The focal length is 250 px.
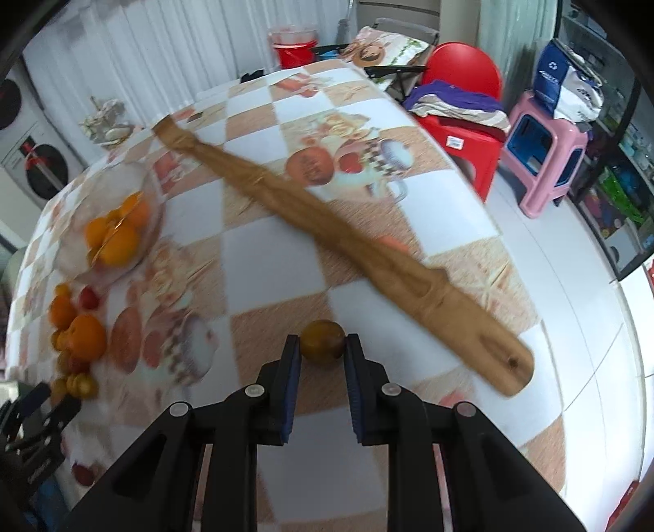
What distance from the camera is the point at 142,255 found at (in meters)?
0.171

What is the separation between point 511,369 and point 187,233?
238mm

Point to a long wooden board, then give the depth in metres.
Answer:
(327, 233), 0.148 metres

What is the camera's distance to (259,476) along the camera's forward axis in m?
0.104

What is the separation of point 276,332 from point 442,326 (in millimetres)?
91

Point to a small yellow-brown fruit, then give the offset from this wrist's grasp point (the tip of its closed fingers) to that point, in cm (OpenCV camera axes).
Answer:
(322,341), offset (0.0, -0.9, -2.0)

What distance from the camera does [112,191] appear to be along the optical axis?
18.5 cm

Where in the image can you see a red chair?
[462,82]

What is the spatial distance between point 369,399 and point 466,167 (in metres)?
0.911

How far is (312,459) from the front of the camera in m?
0.107

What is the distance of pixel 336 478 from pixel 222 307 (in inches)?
4.75

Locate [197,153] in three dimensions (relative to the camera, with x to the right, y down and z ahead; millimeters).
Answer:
(-130, -133, 218)

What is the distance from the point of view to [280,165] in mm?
198

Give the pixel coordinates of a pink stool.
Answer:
(544, 152)

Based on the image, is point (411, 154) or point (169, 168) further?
point (169, 168)

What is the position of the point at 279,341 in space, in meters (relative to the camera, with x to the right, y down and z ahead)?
(-0.023, 0.034, 0.136)

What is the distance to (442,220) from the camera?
151 millimetres

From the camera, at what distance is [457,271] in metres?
0.135

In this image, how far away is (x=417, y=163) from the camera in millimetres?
175

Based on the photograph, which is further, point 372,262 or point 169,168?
point 169,168

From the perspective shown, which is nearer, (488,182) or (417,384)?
(417,384)
